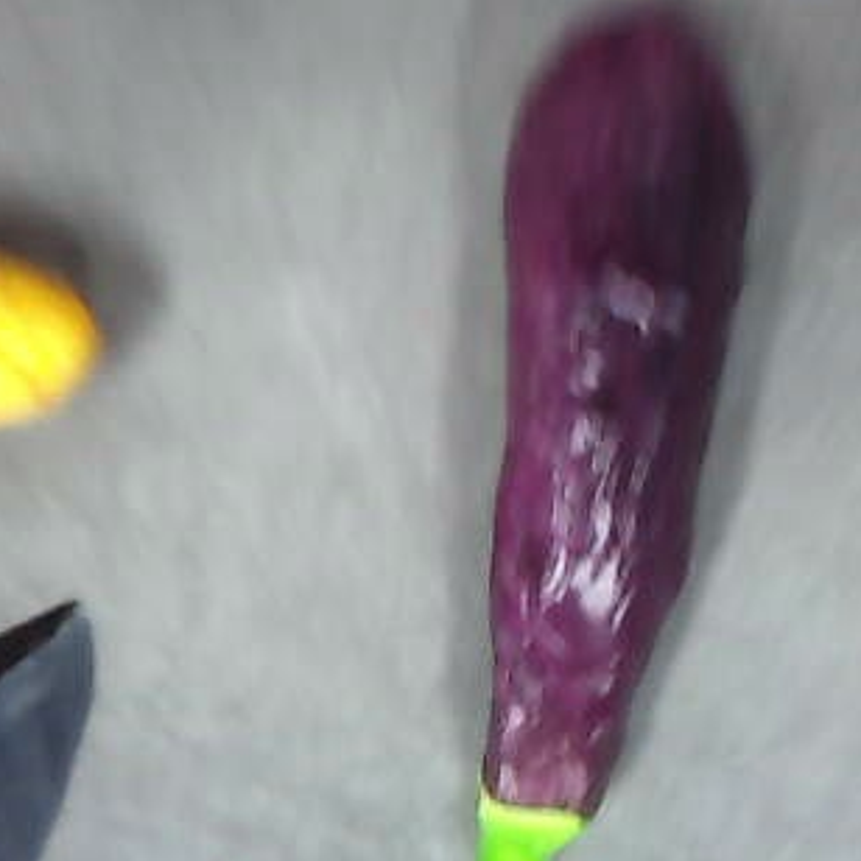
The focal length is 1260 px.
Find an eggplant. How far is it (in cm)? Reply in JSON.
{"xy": [627, 171], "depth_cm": 21.6}
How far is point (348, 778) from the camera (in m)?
0.270
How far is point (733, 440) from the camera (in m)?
0.252
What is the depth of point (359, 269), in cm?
26.3
